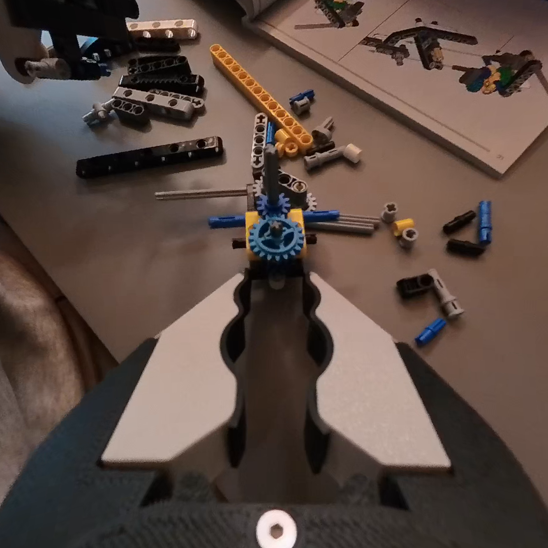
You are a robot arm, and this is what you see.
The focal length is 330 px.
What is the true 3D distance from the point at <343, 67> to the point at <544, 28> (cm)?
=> approx 12.2 centimetres
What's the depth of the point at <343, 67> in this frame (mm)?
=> 216 millimetres, roughly.
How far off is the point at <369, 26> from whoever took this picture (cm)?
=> Approximately 22.8 centimetres.
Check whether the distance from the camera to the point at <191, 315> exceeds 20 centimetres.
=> Nope
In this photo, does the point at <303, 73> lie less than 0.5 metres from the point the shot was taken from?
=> Yep
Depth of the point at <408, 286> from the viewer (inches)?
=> Looks like 6.0 inches.
